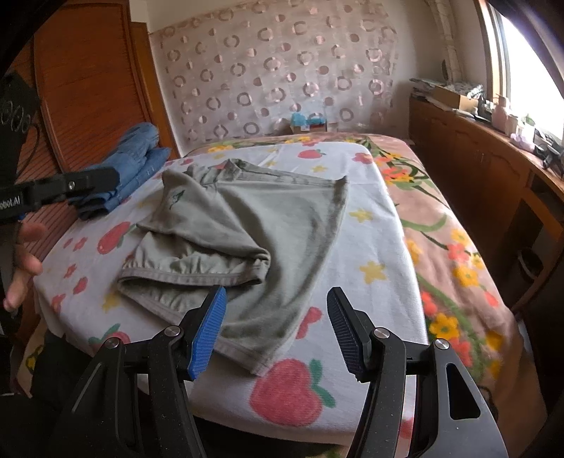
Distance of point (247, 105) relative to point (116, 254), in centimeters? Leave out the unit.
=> 202.6
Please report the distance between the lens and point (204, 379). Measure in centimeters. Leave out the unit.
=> 12.1
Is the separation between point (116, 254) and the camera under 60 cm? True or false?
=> True
